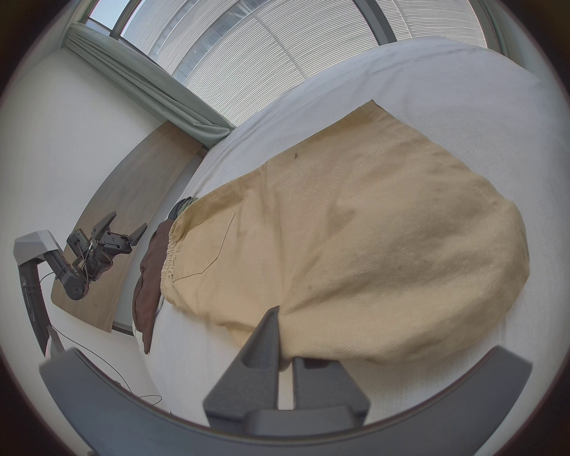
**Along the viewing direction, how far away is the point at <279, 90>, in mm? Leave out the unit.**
884

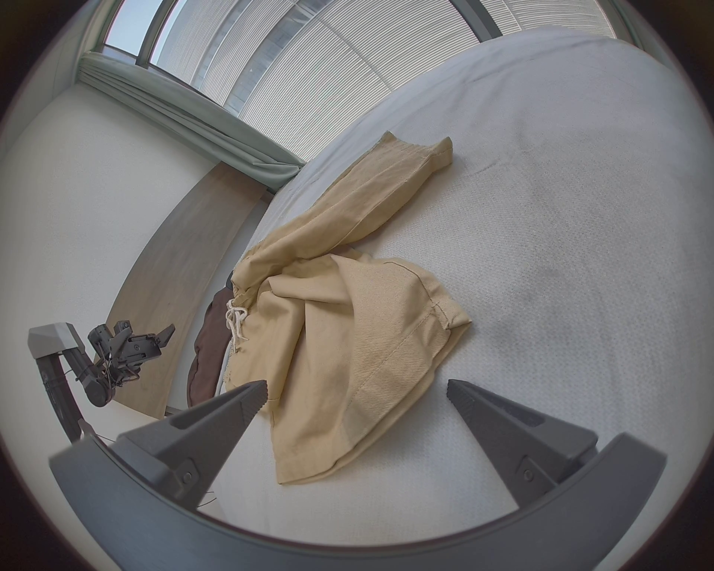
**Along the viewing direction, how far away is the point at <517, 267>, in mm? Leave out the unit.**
84

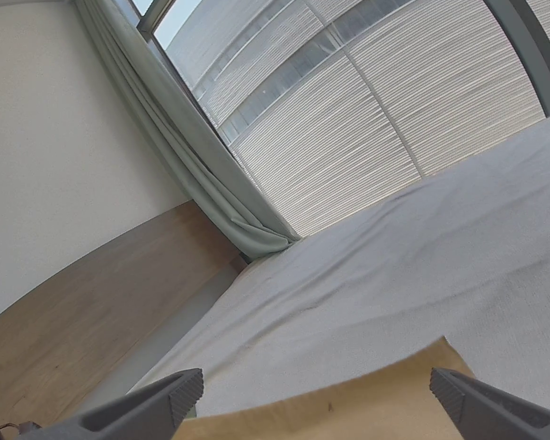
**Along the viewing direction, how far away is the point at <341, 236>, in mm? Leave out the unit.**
792

